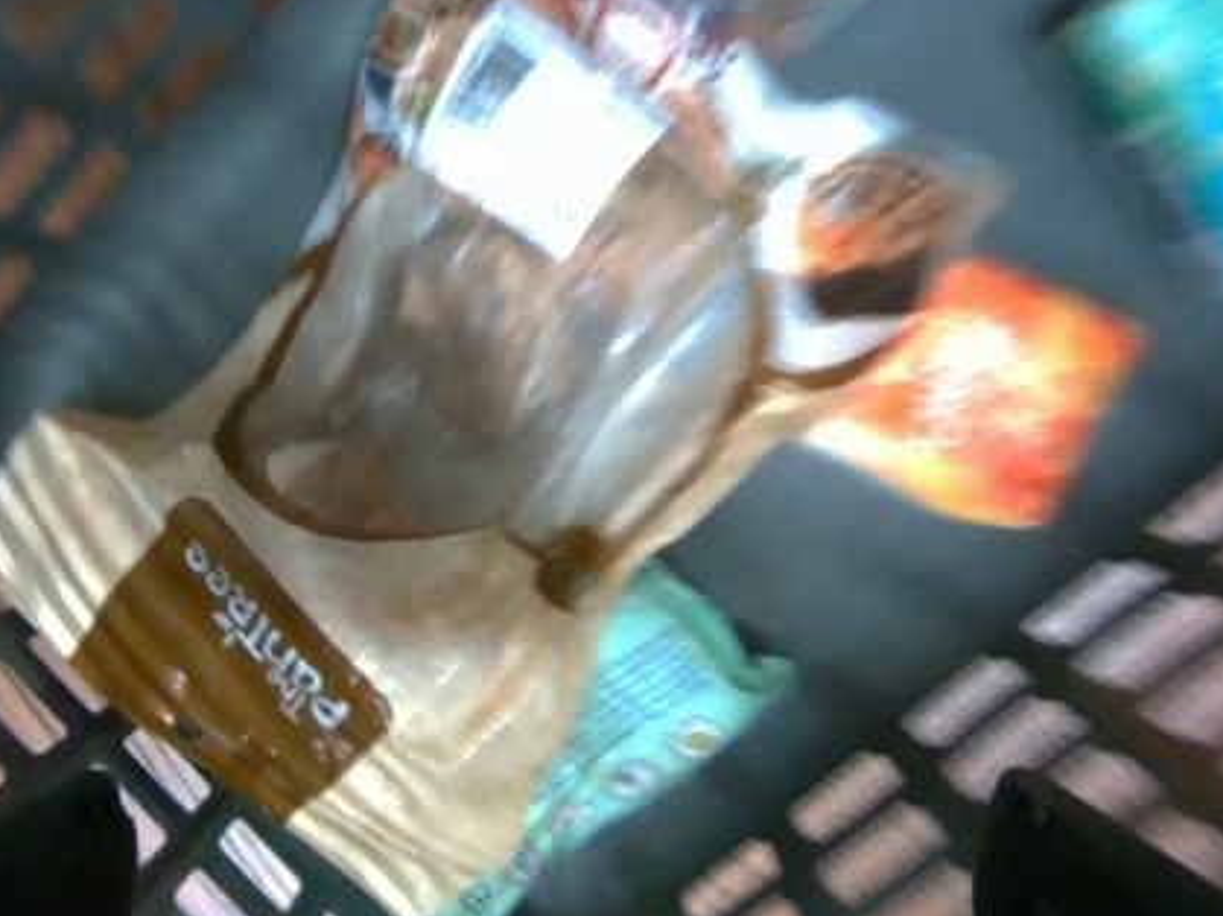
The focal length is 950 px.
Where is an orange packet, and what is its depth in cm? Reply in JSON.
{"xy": [973, 389], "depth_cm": 21.3}
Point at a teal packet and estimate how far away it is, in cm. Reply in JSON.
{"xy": [652, 727], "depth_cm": 23.4}
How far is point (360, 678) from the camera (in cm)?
20.9
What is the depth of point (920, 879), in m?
0.192
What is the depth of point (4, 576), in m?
0.231
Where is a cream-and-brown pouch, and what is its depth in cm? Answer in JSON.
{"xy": [421, 520], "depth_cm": 22.1}
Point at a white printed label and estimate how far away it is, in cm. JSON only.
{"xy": [550, 123], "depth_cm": 20.7}
